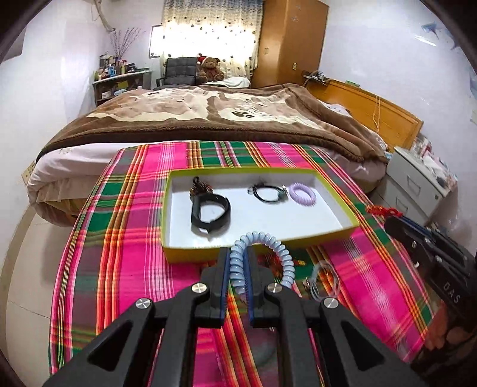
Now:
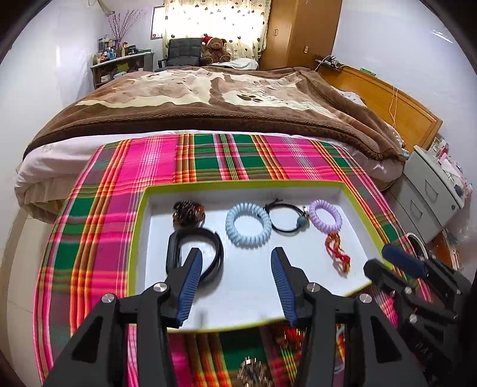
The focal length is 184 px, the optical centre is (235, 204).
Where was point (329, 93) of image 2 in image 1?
[315, 106]
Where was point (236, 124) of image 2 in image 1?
[232, 134]
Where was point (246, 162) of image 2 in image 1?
[241, 160]
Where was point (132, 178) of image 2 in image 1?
[154, 170]
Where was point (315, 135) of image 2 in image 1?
[299, 142]
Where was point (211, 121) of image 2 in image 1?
[211, 132]
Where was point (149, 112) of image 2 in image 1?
[158, 125]
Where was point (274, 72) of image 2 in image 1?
[265, 89]
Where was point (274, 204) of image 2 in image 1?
[262, 185]
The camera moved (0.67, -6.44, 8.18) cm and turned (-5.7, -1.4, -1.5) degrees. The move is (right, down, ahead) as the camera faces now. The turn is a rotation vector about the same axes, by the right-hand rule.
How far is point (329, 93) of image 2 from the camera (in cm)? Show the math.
Match in image 1: (315, 106)
Lens distortion: too large to triangulate
Depth by eye ≈ 99.0 cm
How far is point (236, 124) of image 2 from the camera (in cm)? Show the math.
Match in image 1: (232, 134)
Lens distortion: too large to triangulate
Depth by eye ≈ 45.7 cm
